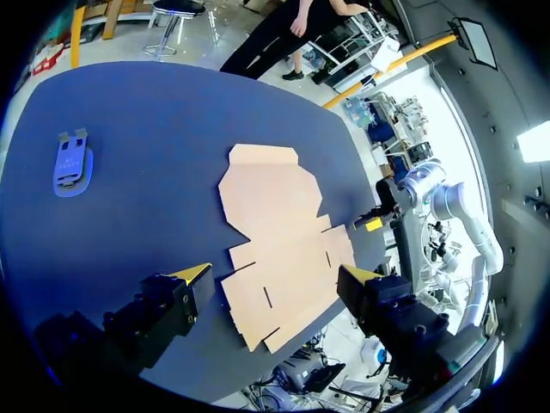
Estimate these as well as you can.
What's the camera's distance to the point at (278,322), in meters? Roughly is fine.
0.28 m.
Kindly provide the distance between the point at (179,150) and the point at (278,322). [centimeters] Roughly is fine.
35 cm.
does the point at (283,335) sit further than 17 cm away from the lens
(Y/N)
Y.
